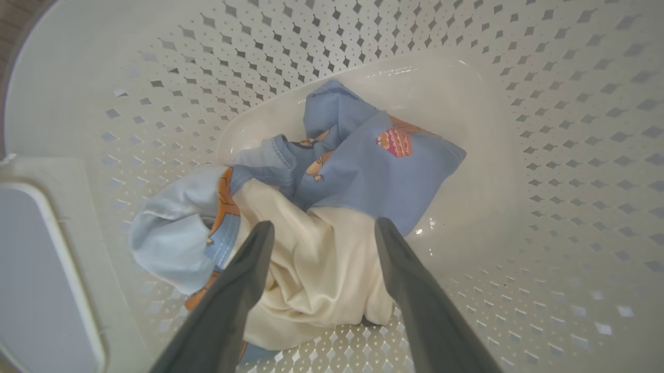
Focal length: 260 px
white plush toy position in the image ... Not in the image.
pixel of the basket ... [544, 128]
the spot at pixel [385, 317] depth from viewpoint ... 186 mm.
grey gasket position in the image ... No grey gasket in this image.
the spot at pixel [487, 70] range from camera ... 182 mm.
